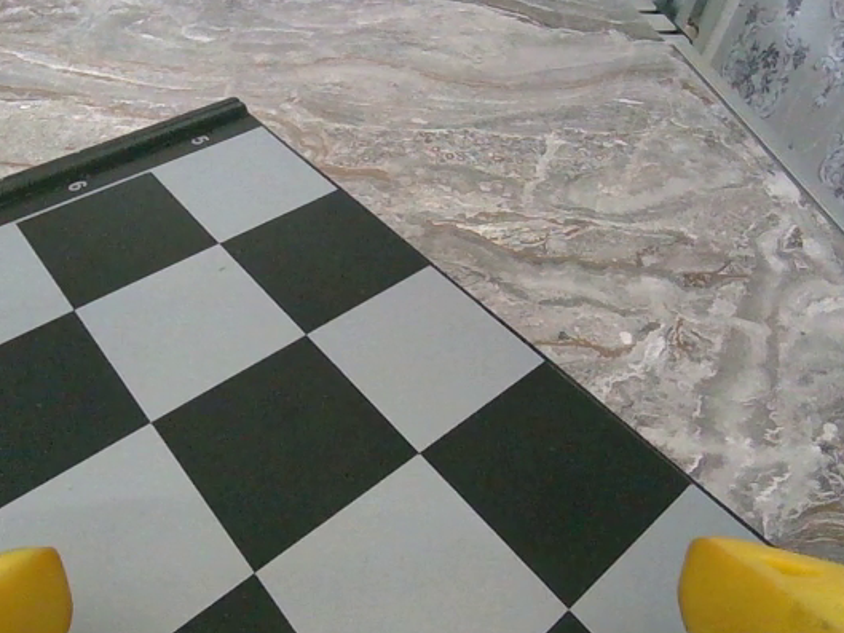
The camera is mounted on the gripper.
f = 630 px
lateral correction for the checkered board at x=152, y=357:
Left.
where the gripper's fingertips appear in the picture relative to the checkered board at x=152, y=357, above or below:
Below.
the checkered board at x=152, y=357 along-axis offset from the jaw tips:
7 centimetres.
